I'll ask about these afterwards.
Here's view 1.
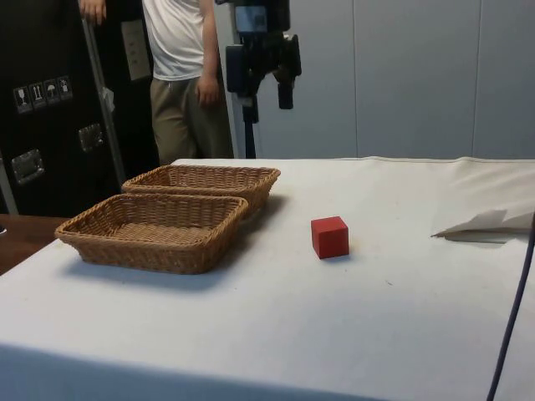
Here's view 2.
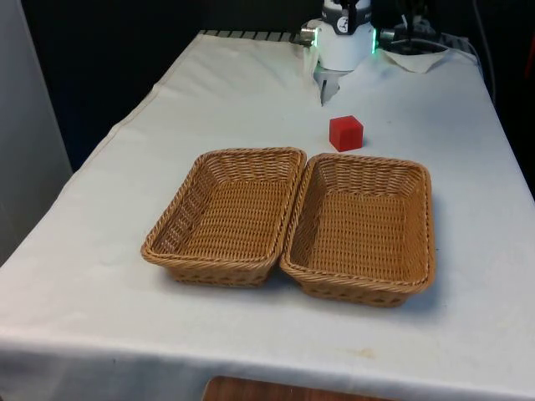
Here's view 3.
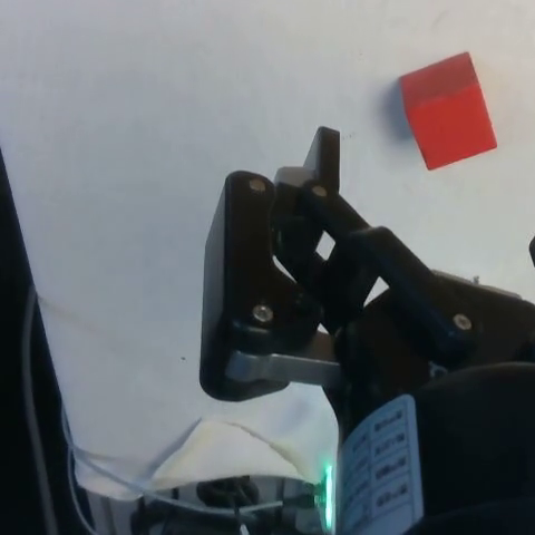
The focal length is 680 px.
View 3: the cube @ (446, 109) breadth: 4.9 cm.
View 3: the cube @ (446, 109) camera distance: 43.2 cm.
